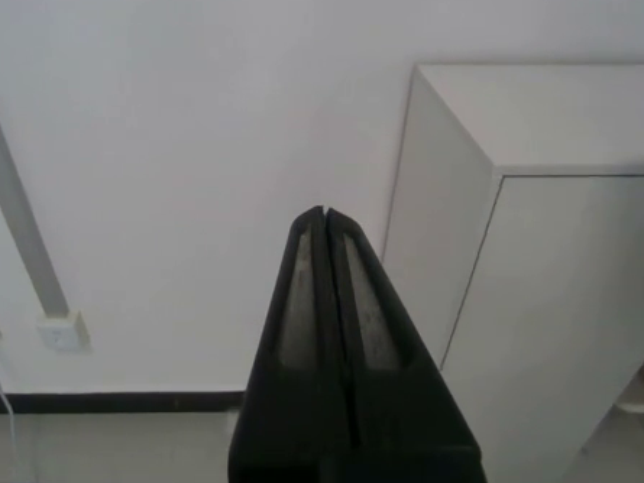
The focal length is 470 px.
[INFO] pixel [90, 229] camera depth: 66.5 cm
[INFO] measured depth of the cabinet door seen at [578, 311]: 47.4 cm
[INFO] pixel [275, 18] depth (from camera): 52.9 cm
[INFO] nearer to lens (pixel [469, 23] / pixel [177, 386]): Pixel [469, 23]
